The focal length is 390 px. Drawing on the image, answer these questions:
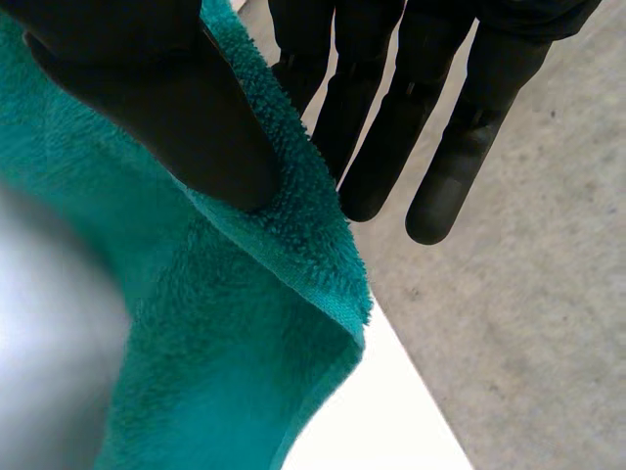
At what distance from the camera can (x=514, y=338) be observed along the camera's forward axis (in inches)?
25.14

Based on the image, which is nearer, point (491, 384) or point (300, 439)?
point (300, 439)

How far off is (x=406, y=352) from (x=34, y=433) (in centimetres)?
61.3

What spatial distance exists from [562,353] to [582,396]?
66 mm

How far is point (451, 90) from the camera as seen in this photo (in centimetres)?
68.7

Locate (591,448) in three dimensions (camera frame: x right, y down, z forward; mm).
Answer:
(431, 332, 584)

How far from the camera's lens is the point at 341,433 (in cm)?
45.9

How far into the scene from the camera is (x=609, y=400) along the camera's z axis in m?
0.573

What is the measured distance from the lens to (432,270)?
2.320ft

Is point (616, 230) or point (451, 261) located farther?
point (451, 261)

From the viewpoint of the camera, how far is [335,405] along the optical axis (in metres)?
0.478

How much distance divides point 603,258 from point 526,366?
0.683 ft

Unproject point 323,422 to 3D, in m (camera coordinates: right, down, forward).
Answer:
(0.016, 0.222, 0.446)

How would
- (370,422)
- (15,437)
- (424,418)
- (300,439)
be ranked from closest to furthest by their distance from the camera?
(15,437) → (300,439) → (370,422) → (424,418)

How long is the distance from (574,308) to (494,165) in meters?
0.259

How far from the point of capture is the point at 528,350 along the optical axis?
0.628 metres

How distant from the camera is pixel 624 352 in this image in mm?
564

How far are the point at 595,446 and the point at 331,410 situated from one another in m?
0.438

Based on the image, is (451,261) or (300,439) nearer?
(300,439)

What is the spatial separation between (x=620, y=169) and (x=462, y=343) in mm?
365

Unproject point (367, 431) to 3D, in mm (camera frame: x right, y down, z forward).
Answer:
(75, 259, 498)

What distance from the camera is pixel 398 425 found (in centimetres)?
56.4

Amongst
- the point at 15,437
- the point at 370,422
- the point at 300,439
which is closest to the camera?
the point at 15,437
